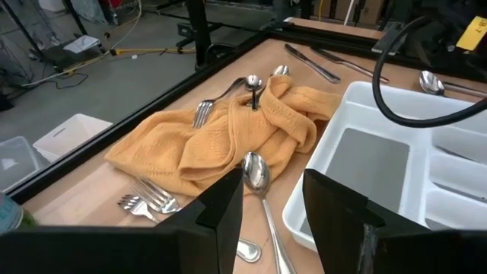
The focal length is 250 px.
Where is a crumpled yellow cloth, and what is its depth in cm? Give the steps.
Position in the image: (227, 137)
Edge pixels: (127, 173), (337, 108)
Size in pixels = sqrt((337 - 127)^2 + (173 - 108)^2) = 220 px
Actual size ≈ 32.5 cm
Depth = focal length * actual size / size in pixels = 250 * 32.5 / 220 = 36.9 cm
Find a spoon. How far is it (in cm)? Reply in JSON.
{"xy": [257, 171], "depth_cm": 34.1}
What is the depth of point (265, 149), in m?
0.371
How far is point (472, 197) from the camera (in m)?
0.295
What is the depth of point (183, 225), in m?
0.060
